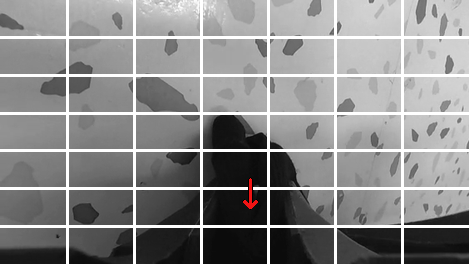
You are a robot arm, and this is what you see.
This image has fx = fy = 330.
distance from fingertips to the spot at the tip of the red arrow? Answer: The fingertips are 2.3 centimetres from the spot at the tip of the red arrow.
